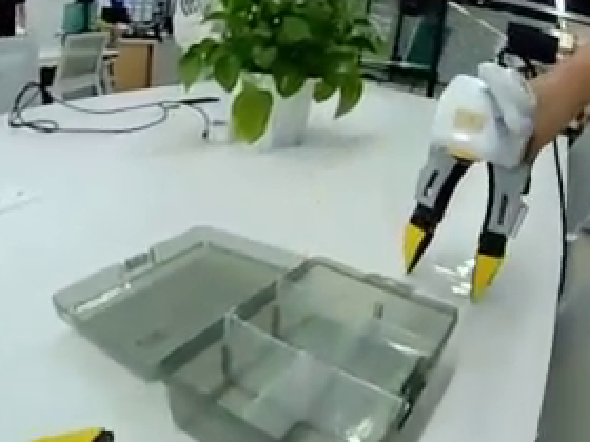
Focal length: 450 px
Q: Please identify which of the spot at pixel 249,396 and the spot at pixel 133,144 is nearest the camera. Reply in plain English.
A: I'd say the spot at pixel 249,396.
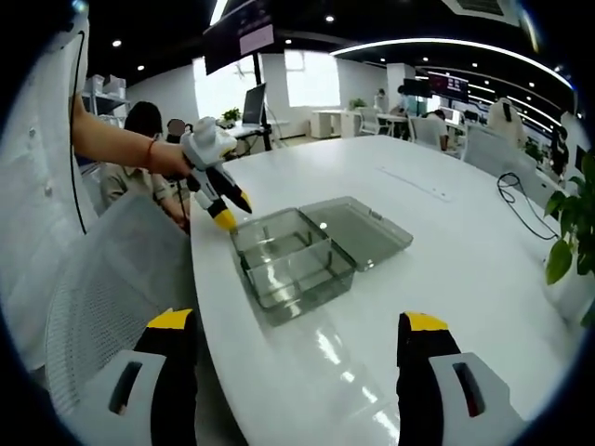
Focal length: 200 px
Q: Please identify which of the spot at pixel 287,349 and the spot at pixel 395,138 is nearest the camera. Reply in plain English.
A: I'd say the spot at pixel 287,349.
